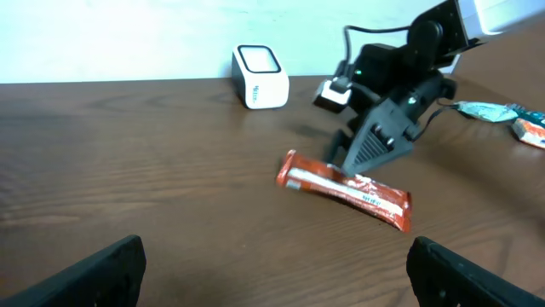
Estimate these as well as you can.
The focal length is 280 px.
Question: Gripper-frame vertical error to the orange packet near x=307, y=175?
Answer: 11.4 cm down

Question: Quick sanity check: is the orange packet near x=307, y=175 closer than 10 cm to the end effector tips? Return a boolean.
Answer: false

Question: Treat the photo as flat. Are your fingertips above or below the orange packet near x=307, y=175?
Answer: below

